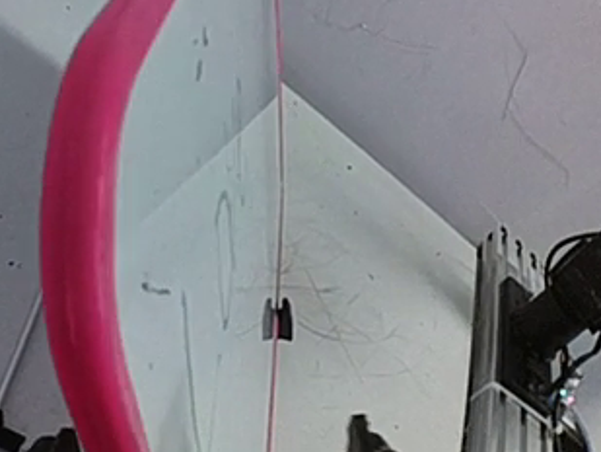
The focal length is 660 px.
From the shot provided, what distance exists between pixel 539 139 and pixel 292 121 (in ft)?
1.01

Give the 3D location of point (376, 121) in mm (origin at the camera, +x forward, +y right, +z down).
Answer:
(825, 96, -129)

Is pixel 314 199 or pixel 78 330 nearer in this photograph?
pixel 78 330

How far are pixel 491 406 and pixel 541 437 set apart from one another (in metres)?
0.07

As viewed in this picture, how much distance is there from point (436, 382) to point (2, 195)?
0.39 m

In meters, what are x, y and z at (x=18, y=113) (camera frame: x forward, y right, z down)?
(0.453, -0.208, -0.080)

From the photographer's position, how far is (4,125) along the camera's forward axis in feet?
1.43

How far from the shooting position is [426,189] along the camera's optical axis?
845mm

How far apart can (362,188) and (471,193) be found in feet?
0.57

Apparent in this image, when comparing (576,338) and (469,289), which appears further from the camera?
(469,289)

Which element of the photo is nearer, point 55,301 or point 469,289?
point 55,301

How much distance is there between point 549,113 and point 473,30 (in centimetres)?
13.8

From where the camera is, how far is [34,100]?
475 mm

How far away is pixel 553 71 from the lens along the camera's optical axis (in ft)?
2.43

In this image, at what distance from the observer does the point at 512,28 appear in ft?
2.41

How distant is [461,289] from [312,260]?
22.9cm

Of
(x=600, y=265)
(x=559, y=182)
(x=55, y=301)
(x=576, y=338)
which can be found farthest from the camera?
(x=559, y=182)

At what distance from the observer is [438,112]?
2.624ft

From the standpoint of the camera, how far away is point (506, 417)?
22.77 inches

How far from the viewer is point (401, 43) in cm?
77.6

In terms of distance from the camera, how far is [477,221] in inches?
33.23

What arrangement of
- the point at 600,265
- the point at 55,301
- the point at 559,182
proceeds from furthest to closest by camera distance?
the point at 559,182, the point at 600,265, the point at 55,301

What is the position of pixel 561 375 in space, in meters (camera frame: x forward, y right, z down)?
(0.654, 0.274, 0.161)
